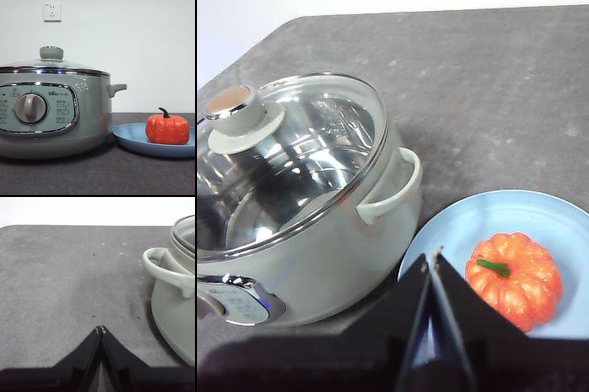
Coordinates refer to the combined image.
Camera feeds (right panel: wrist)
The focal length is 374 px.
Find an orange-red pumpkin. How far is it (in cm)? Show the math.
Location: (516, 278)
Edges: (477, 243), (556, 308)
Apparent size = sqrt((556 - 477)^2 + (308 - 243)^2) = 102 px
Actual size ≈ 7.9 cm
Distance from the camera = focal length * actual size / apparent size = 374 * 7.9 / 102 = 29.0 cm
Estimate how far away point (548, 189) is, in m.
0.415
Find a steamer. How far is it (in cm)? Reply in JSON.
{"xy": [324, 250], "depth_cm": 29.5}
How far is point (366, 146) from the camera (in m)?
0.416
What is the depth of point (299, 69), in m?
0.769
